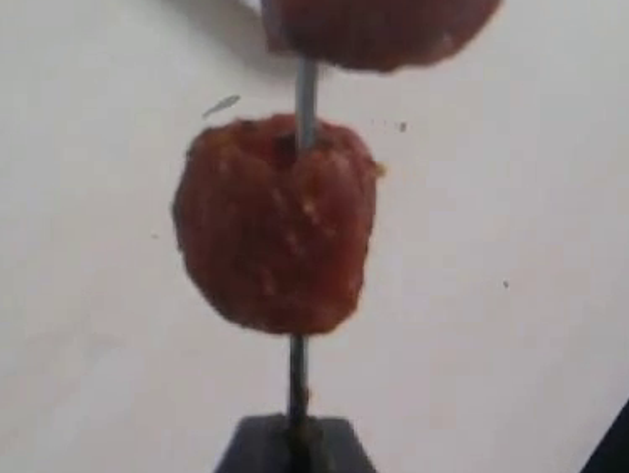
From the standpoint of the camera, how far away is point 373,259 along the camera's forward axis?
0.288 meters

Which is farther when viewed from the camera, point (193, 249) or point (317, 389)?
point (317, 389)

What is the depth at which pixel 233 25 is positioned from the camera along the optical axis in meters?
0.255

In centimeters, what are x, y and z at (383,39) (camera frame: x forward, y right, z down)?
(9.6, 0.8, -2.3)

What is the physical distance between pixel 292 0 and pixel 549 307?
0.865ft

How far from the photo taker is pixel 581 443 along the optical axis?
349 mm

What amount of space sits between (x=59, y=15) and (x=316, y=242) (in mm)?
158

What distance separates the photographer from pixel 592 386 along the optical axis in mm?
350

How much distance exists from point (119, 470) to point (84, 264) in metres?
0.063

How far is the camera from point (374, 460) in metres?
0.293

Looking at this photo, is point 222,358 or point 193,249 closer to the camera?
point 193,249

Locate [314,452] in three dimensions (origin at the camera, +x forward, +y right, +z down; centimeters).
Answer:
(10.2, 0.0, 2.7)

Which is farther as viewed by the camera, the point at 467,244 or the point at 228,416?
the point at 467,244

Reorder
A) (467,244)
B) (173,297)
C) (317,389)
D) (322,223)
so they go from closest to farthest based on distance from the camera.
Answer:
(322,223), (173,297), (317,389), (467,244)

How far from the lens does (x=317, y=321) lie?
0.103 m

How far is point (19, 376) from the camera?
22.8 centimetres

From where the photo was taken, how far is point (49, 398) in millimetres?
233

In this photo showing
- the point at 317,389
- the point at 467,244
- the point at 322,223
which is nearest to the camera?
the point at 322,223

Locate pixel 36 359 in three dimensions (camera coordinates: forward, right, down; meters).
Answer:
(0.230, -0.078, 0.035)

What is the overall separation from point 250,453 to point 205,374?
16.0 cm

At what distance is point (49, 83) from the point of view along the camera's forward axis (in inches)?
8.97

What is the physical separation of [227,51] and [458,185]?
0.102 m

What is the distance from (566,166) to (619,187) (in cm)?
3.3
